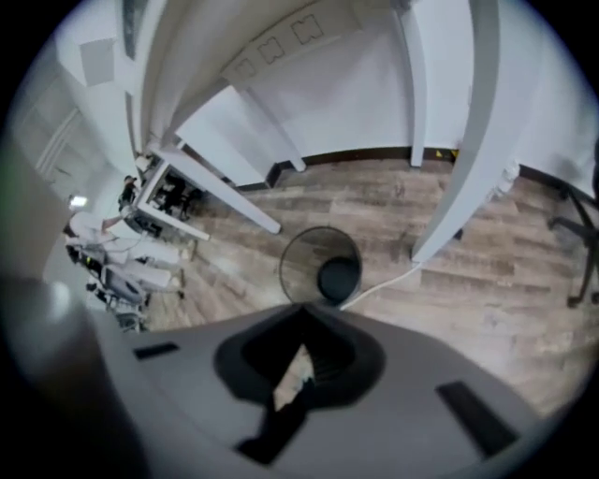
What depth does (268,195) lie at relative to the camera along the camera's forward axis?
1.063 metres

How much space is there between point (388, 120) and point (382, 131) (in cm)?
7.1

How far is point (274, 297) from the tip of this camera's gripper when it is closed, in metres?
0.638

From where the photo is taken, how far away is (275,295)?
676 mm

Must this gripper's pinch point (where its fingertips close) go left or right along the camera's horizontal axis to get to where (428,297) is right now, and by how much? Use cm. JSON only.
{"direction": "right", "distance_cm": 45.4}

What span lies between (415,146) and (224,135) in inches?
40.96

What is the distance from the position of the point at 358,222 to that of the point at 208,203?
6.581 feet

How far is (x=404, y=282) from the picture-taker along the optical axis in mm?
442

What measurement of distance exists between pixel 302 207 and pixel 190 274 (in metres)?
1.378

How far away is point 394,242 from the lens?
51.6 cm

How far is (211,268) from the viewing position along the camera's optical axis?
106.1 centimetres

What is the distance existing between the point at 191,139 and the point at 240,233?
2.657 feet

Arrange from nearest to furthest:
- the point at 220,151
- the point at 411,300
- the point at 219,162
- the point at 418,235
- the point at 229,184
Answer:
1. the point at 411,300
2. the point at 418,235
3. the point at 220,151
4. the point at 219,162
5. the point at 229,184

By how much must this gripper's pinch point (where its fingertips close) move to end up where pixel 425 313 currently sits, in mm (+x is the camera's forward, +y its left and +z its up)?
(258, -438, -220)

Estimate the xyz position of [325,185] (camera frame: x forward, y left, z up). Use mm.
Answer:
(818, -134, 309)

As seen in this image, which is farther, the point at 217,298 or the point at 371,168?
the point at 217,298

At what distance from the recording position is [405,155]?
0.608 metres

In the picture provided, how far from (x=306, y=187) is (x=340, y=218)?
0.351 meters

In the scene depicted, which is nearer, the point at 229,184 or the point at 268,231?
the point at 268,231

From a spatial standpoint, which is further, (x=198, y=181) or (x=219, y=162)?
(x=219, y=162)

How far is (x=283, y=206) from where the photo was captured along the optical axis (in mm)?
922

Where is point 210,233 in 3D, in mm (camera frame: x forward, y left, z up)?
(1324, 980, 33)

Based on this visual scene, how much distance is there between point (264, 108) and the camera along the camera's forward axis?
23.10 inches

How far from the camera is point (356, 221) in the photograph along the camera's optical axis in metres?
0.634

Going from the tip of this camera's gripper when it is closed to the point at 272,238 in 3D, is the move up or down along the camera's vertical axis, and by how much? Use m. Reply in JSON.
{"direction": "up", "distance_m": 0.043}

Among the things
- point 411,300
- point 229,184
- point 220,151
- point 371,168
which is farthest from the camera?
point 229,184

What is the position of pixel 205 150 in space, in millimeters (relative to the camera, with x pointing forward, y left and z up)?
(829, 731, 647)
